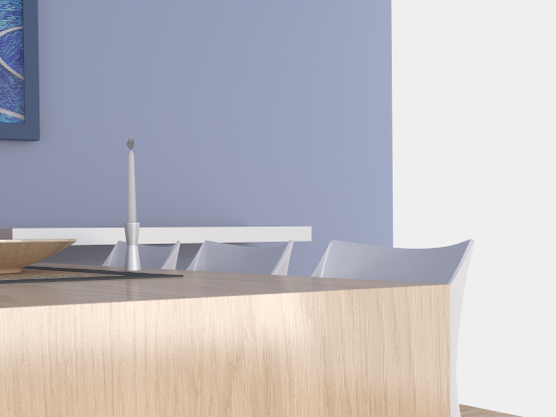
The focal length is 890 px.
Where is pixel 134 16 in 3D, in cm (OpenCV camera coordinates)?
(-61, -82, 382)

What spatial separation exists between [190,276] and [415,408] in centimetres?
62

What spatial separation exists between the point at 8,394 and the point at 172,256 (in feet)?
5.50

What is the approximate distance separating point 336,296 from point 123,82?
2581 millimetres

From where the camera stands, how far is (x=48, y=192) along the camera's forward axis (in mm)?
3564

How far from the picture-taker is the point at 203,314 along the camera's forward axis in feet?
4.14

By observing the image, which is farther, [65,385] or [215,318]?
[215,318]

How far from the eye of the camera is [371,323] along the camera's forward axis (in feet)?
4.74

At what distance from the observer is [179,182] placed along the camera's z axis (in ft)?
12.9

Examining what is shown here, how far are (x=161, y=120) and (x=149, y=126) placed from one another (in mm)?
68

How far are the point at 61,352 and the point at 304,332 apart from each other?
1.30 ft

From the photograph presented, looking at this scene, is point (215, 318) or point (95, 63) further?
point (95, 63)

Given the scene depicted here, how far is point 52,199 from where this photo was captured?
357cm

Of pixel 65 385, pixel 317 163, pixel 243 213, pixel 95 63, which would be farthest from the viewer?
pixel 317 163

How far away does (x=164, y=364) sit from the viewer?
1.22m

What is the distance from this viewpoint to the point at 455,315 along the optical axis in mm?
1790

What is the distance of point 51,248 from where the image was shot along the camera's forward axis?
2.05 m

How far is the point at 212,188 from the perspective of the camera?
4.02 metres

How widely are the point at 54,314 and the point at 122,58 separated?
2787mm

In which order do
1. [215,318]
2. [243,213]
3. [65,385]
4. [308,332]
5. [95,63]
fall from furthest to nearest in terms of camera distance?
[243,213]
[95,63]
[308,332]
[215,318]
[65,385]

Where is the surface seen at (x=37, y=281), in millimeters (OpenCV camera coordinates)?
(-468, 142, 1704)

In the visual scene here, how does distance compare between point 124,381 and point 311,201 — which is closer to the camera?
point 124,381

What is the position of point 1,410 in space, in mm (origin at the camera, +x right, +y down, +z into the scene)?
(-346, 253, 1082)
